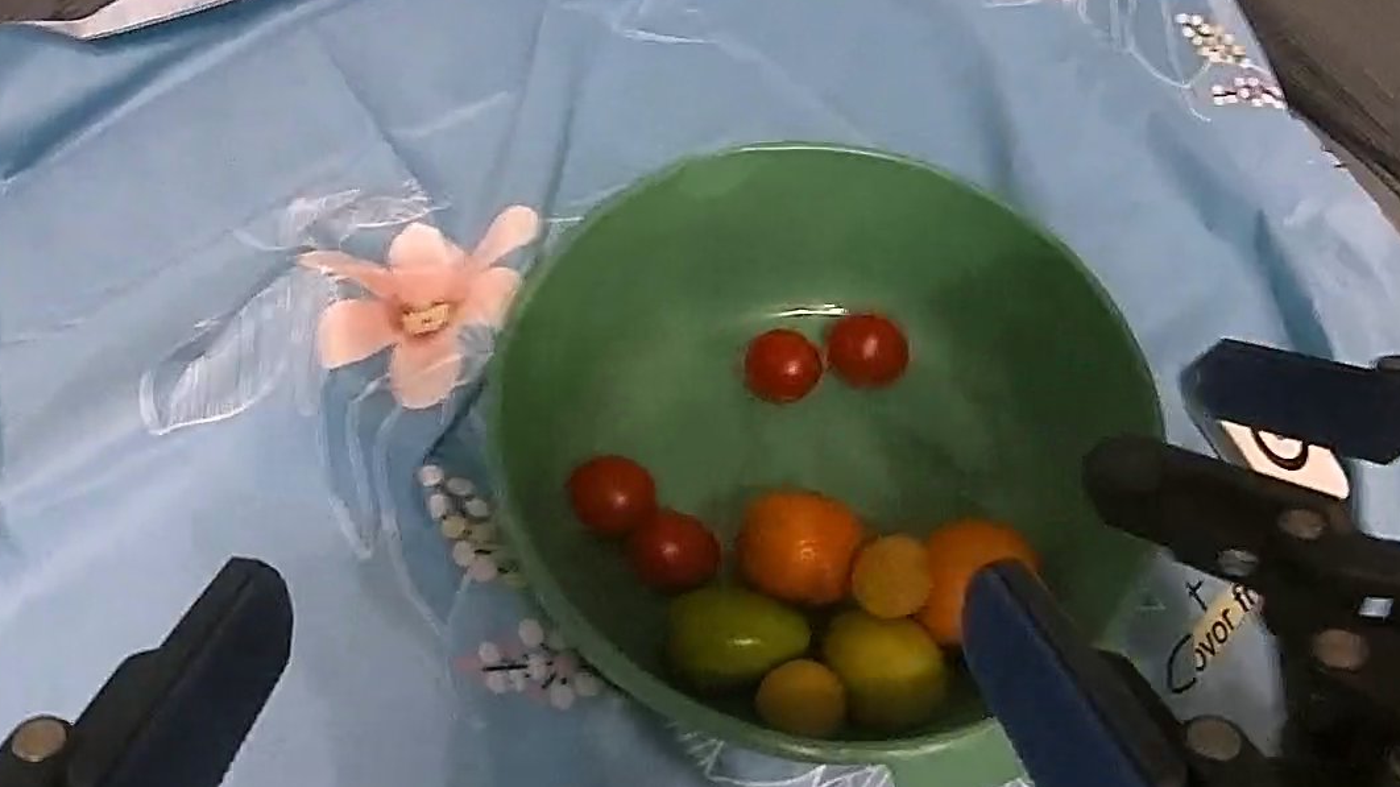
Calling sorted(objects, key=lambda o: o.y) on pixel coordinates with y pointing down, which is last, the small red tomato located at (608, 489) or the yellow fruit located at (799, 698)?
Answer: the yellow fruit
Scanning the photo from top to bottom, do you reach the yellow fruit located at (799, 698) before the small red tomato located at (608, 489)?
Answer: no
